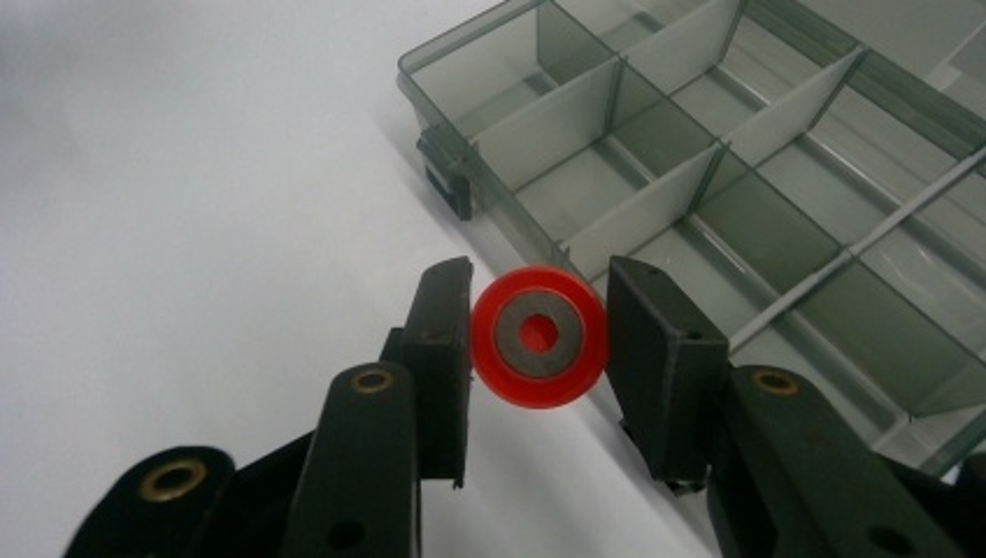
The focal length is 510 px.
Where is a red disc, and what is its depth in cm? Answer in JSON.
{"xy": [552, 338], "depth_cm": 8.9}
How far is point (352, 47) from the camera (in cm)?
24.6
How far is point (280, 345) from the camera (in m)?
0.18
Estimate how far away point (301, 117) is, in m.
0.23
